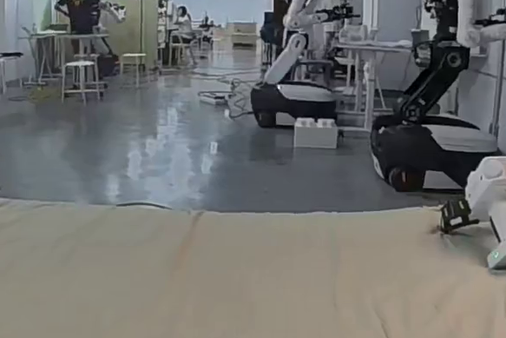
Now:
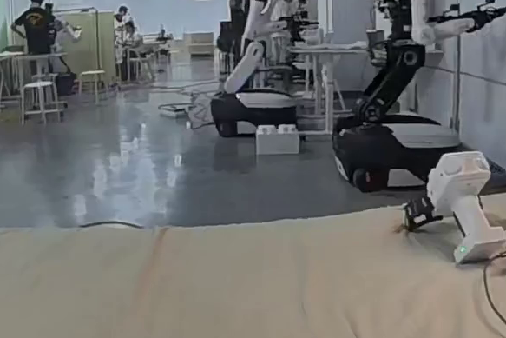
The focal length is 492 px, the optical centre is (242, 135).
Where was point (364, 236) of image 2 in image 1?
[398, 235]
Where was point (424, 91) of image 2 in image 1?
[466, 94]
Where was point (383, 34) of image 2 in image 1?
[428, 34]
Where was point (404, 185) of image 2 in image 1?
[440, 188]
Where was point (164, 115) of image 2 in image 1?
[203, 101]
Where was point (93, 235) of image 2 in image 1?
[126, 215]
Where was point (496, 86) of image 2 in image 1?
out of view
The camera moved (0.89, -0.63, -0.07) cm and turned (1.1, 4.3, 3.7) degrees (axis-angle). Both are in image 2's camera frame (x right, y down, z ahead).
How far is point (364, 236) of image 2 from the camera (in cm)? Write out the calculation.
Match in image 1: (398, 235)
Lens distortion: too large to triangulate
Depth by eye: about 91.8 cm
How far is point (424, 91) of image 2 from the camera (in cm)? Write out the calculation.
Match in image 1: (466, 94)
Lens distortion: too large to triangulate
Depth by eye: about 396.6 cm
